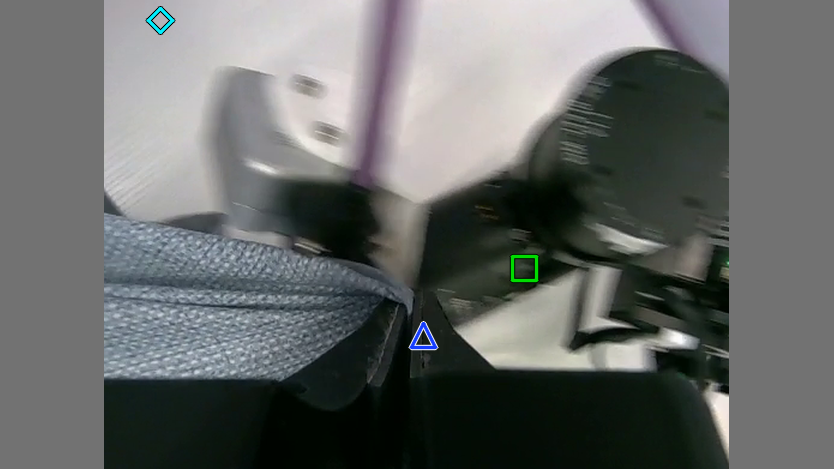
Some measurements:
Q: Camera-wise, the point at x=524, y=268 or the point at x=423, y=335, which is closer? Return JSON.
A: {"result": "point at x=423, y=335"}
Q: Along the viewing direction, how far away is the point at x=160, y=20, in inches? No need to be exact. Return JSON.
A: {"result_in": 14}
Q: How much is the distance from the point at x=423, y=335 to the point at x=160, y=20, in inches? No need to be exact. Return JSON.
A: {"result_in": 15}
